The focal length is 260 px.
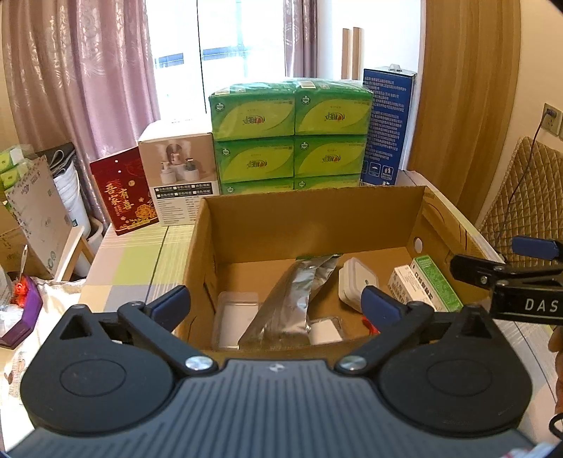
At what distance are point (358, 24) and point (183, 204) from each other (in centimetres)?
83.6

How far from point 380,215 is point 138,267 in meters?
0.408

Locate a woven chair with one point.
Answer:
[521,197]

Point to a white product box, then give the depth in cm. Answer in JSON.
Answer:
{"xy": [176, 176], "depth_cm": 42.7}

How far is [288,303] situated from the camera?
0.265m

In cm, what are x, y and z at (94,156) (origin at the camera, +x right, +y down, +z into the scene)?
(-100.9, -37.8, 116.6)

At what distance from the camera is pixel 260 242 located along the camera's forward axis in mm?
389

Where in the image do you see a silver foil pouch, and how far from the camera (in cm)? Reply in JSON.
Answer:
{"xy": [292, 292], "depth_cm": 27.6}

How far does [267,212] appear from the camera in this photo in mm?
356

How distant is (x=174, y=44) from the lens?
3.699 ft

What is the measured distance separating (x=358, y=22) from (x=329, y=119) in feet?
2.090

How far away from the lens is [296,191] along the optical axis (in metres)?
0.341

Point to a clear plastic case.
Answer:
(234, 317)

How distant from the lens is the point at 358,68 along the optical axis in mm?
775

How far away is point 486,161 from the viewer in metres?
0.705

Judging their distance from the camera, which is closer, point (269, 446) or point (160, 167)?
point (269, 446)

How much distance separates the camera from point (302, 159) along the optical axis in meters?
0.444

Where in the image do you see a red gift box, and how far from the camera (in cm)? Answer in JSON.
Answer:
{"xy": [123, 190], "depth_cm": 41.7}

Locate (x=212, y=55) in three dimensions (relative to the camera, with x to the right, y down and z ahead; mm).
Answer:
(-367, -969, 1246)

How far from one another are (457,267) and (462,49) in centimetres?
68.1

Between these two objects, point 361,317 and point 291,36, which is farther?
point 291,36

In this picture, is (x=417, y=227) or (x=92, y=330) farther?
(x=417, y=227)

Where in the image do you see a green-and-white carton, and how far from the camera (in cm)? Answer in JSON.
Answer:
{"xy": [431, 285], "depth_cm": 30.2}
